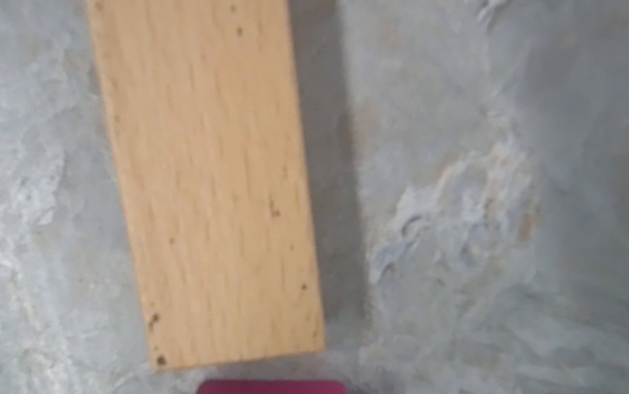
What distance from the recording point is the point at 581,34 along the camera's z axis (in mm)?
92

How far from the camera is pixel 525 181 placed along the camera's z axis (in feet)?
0.305

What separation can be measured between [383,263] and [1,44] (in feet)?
0.265

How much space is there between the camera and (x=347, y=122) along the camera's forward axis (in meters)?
0.090

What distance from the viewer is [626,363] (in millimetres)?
97

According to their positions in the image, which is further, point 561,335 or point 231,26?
point 561,335

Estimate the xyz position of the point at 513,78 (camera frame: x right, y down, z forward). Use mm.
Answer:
(36, -20, 92)

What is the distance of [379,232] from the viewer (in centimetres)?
9.2

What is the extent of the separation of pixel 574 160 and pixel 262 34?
63 millimetres

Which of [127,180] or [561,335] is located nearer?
[127,180]

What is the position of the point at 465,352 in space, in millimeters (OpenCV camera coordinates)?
(31, 30, 94)

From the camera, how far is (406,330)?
9.3 cm

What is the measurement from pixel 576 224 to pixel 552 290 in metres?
0.013

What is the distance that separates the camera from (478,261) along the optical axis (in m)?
0.093

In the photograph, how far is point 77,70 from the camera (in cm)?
8.6

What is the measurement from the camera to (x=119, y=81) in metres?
0.073

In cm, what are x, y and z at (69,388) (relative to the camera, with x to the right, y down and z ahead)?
(-5.1, 3.7, 8.9)

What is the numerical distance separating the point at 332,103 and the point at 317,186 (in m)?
0.014

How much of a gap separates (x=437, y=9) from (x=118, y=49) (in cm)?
5.6

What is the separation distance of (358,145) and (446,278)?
0.030 metres

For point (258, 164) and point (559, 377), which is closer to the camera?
point (258, 164)
